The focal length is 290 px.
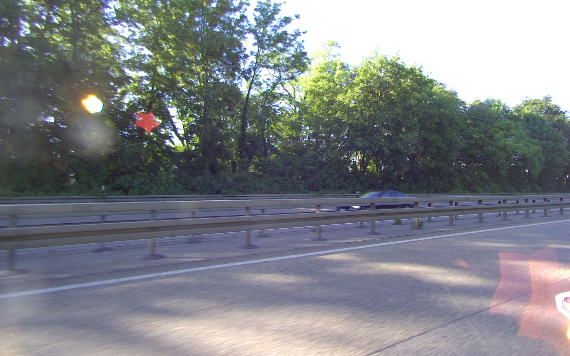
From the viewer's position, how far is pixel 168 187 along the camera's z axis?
68.5 feet

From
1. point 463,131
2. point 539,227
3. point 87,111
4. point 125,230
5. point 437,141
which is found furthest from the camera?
point 463,131

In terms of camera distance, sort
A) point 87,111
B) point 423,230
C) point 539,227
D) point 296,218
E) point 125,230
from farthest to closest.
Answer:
point 87,111, point 539,227, point 423,230, point 296,218, point 125,230

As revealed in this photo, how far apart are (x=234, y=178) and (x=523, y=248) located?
19743mm

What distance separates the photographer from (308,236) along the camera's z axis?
317 inches

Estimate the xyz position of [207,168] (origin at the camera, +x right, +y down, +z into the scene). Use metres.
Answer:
(-6.37, -0.87, 23.28)

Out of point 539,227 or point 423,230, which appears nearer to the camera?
point 423,230

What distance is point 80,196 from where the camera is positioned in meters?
16.3

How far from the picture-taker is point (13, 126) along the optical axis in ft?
49.8

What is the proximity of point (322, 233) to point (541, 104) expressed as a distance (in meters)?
58.1

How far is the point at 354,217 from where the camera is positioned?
25.6ft

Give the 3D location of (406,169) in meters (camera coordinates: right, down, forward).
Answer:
(13.75, -1.15, 33.78)

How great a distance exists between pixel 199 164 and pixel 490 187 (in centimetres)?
3703

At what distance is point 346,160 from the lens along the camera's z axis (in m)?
29.7

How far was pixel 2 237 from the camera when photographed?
4323mm

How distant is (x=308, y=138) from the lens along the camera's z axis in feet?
119

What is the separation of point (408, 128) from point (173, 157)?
22.5 m

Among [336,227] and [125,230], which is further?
[336,227]

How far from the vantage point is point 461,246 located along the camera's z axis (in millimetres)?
6645

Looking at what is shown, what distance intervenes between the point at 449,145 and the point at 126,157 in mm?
33853

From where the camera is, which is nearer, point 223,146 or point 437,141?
point 223,146

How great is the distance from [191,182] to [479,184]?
3854 centimetres

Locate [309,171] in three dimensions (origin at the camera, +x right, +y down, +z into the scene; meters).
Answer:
(2.16, -0.78, 28.43)
